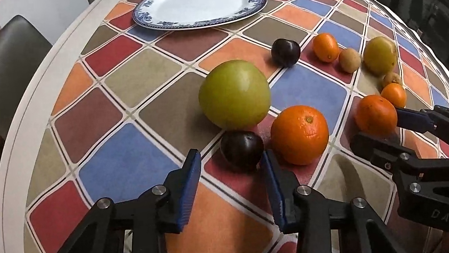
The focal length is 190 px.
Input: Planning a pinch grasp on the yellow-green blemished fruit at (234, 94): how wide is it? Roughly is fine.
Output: 43 mm
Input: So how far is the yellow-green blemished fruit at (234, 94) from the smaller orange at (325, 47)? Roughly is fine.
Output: 132 mm
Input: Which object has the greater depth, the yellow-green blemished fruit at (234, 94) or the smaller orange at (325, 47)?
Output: the smaller orange
